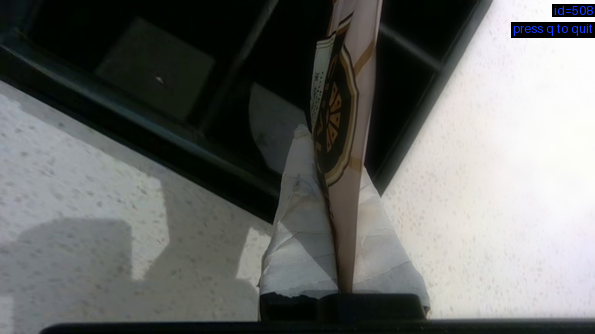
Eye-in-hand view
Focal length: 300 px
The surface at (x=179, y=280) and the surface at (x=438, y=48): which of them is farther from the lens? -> That would be the surface at (x=179, y=280).
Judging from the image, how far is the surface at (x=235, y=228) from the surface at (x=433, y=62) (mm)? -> That's roughly 143 mm.
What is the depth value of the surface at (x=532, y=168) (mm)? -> Estimated at 243 mm.
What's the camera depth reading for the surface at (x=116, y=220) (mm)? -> 176 mm, roughly.
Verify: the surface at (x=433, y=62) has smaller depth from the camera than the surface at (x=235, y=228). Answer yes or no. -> Yes
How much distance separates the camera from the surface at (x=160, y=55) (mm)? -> Maybe 185 mm.
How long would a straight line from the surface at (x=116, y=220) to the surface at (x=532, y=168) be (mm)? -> It comes to 306 mm.
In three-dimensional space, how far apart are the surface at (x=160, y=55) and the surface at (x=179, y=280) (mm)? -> It comes to 139 mm.
